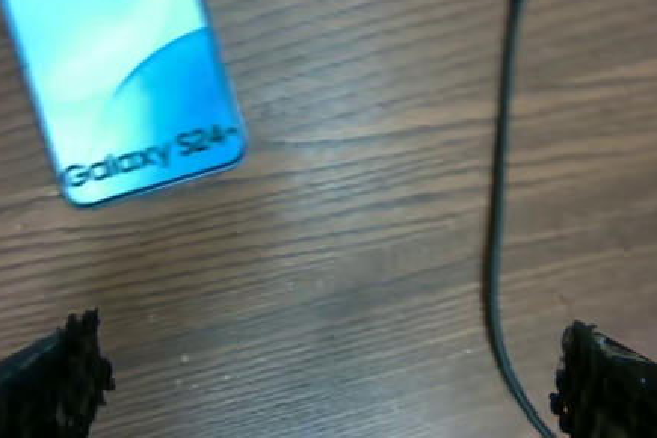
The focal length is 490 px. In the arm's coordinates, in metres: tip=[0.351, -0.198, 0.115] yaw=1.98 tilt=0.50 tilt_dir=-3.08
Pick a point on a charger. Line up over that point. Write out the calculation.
Charger: at (500, 209)
Spot straight below the gripper: (281, 257)
Offset right in the picture ≈ 0.103 m
Offset up in the picture ≈ 0.022 m
Picture right, in the arm's axes = (cos(yaw), sin(yaw)) = (cos(1.98), sin(1.98)) = (-0.398, 0.917)
Picture up, in the arm's axes = (-sin(yaw), cos(yaw)) = (-0.917, -0.398)
Move = offset right × picture right + offset up × picture up = 0.103 × (-0.398, 0.917) + 0.022 × (-0.917, -0.398) = (-0.061, 0.086) m
New position = tip + move = (0.351, -0.198) + (-0.061, 0.086) = (0.290, -0.112) m
Length of the move = √((-0.061)² + 0.086²) = 0.105 m
Lined up already (within 0.02 m)? 0.105 ≥ 0.02, so no
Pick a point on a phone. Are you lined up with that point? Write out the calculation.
Phone: at (109, 43)
Spot straight below the gripper: (281, 257)
Offset right in the picture ≈ -0.070 m
Offset up in the picture ≈ 0.088 m
Picture right, in the arm's axes = (cos(yaw), sin(yaw)) = (cos(1.98), sin(1.98)) = (-0.398, 0.917)
Picture up, in the arm's axes = (-sin(yaw), cos(yaw)) = (-0.917, -0.398)
Move = offset right × picture right + offset up × picture up = -0.070 × (-0.398, 0.917) + 0.088 × (-0.917, -0.398) = (-0.053, -0.099) m
New position = tip + move = (0.351, -0.198) + (-0.053, -0.099) = (0.298, -0.297) m
Length of the move = √((-0.053)² + (-0.099)²) = 0.112 m
Lined up (within 0.02 m)? 0.112 ≥ 0.02, so no
